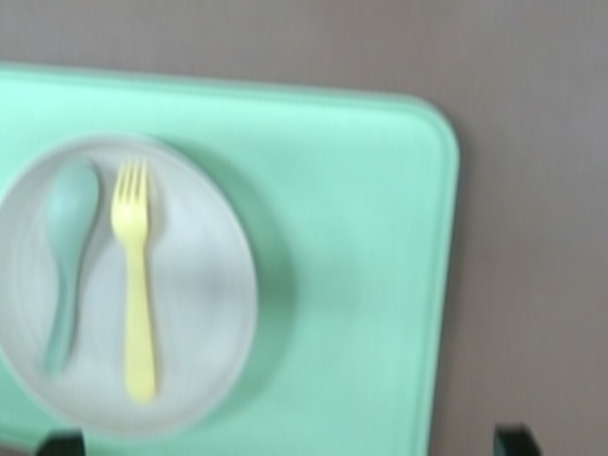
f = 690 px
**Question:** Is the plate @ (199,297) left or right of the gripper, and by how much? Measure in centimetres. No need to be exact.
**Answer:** 8 cm left

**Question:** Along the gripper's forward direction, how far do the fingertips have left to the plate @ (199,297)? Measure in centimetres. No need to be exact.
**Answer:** Around 28 cm

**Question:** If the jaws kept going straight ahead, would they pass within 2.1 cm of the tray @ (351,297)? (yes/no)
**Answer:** No

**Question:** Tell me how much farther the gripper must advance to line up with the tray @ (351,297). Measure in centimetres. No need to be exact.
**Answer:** Around 26 cm

